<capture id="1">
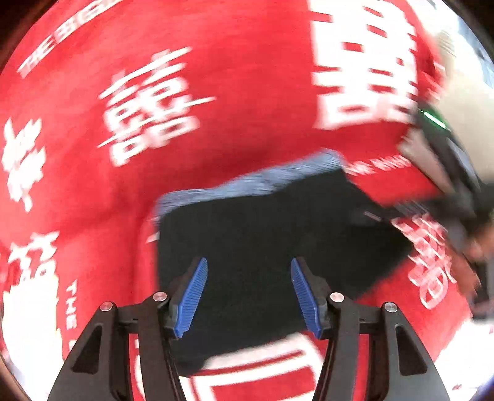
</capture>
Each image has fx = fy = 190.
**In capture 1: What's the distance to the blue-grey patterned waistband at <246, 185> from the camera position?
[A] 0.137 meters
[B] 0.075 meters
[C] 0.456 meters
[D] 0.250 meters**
[D]

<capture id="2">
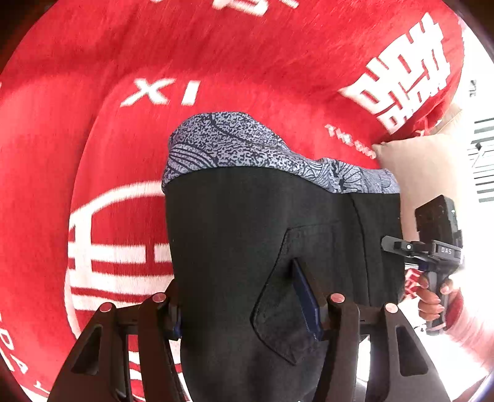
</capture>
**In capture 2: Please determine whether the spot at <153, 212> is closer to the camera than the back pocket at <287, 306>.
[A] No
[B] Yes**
[A]

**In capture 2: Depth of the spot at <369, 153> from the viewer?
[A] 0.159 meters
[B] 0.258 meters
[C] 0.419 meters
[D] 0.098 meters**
[C]

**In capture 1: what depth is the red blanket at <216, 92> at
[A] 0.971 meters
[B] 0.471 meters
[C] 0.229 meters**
[C]

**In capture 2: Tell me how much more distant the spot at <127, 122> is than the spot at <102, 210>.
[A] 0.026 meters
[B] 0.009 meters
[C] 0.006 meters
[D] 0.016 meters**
[A]

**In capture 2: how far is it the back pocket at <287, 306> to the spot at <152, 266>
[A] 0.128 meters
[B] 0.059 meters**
[A]

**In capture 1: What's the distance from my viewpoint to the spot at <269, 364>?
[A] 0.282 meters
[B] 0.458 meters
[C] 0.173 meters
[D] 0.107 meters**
[C]

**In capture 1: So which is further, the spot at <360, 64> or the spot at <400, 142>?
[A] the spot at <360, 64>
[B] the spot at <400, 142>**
[B]

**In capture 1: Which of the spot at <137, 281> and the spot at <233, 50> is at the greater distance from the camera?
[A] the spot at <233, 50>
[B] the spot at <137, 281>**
[B]

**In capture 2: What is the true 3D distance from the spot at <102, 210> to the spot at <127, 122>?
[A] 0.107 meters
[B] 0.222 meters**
[A]

